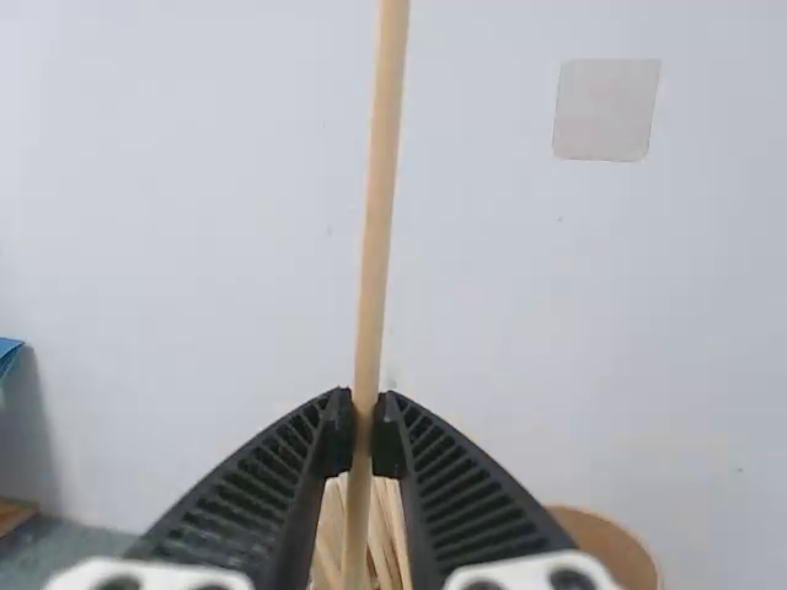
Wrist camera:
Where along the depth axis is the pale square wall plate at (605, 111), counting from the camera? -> Approx. 333 millimetres
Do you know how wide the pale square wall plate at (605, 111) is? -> Approx. 56 millimetres
